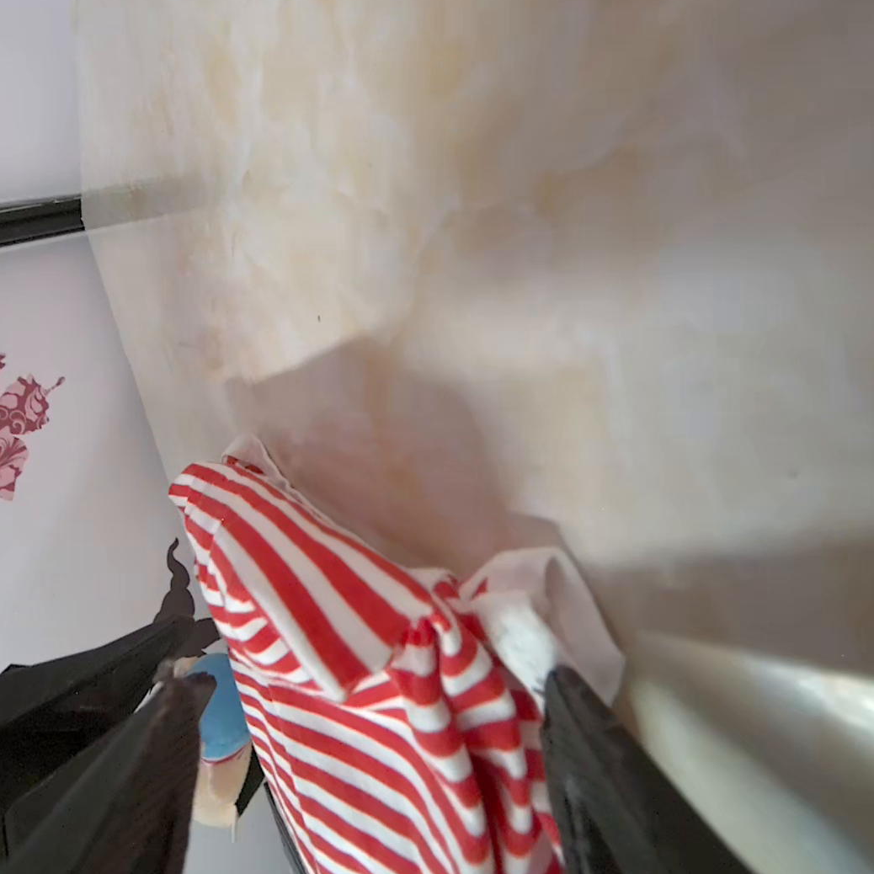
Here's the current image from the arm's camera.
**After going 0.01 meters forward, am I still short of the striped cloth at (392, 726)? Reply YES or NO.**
YES

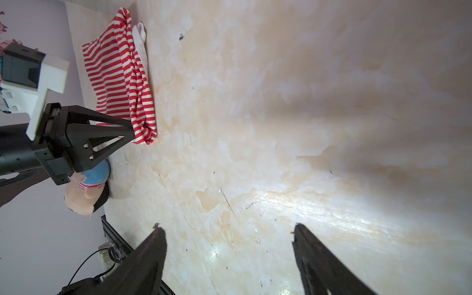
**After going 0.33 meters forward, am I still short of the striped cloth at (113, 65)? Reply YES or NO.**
NO

